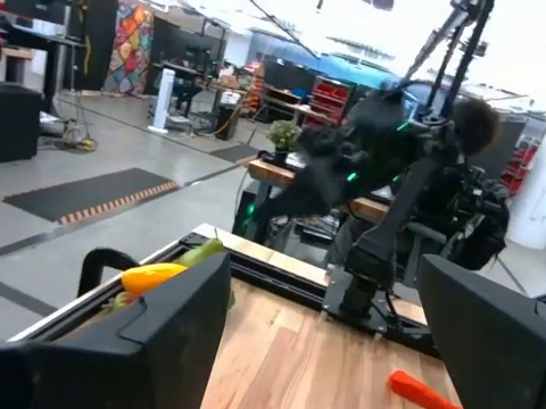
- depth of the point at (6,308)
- 1.67 metres
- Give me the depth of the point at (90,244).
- 2.34 metres
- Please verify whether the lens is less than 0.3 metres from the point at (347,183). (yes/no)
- No
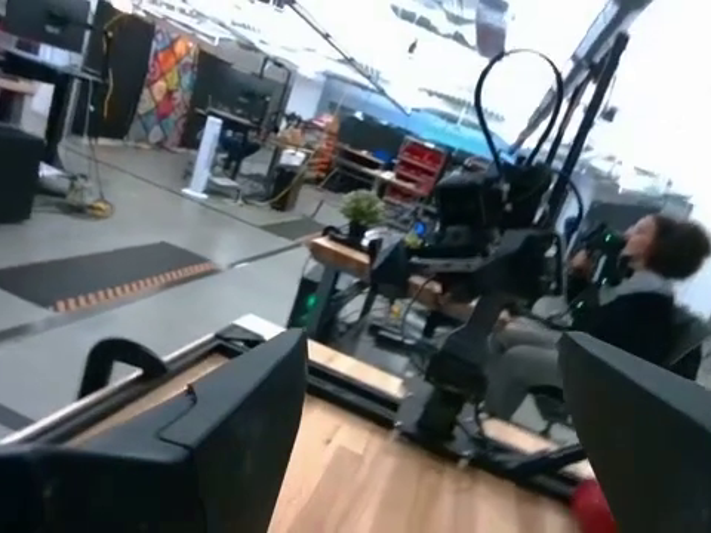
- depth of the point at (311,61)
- 5.46 metres
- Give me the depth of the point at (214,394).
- 0.07 metres
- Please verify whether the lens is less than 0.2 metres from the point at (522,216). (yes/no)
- No
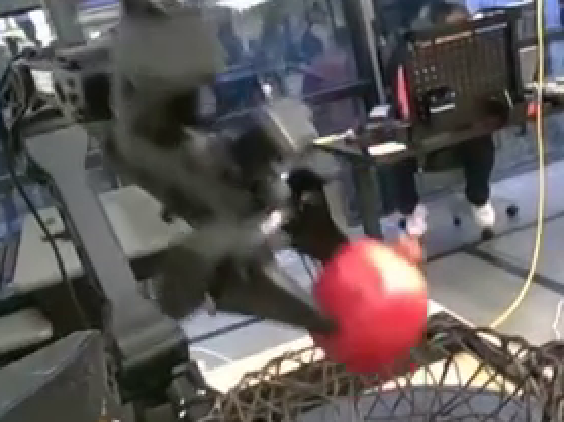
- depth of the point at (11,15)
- 3.35 metres
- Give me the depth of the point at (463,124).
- 2.48 metres
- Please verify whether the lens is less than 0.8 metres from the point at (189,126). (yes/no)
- Yes
